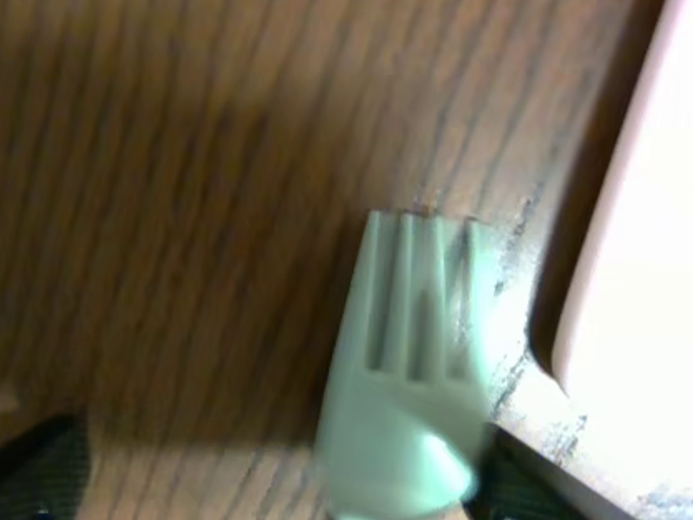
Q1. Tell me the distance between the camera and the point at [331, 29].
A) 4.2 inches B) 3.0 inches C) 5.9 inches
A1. B

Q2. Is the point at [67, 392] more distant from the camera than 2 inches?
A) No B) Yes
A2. B

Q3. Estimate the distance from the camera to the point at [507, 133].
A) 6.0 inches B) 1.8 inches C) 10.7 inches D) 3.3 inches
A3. D

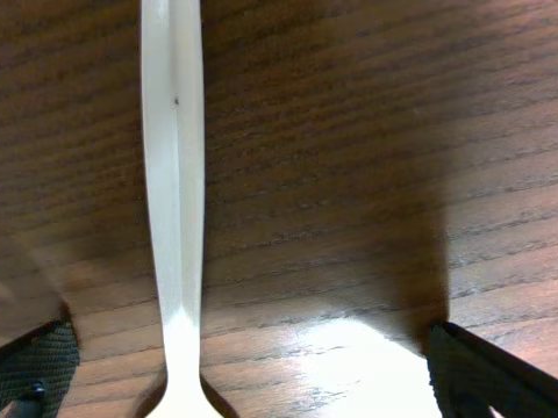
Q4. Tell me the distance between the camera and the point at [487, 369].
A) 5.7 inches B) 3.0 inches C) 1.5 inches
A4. B

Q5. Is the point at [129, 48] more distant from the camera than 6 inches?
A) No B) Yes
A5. A

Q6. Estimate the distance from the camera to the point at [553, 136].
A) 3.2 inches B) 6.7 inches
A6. A

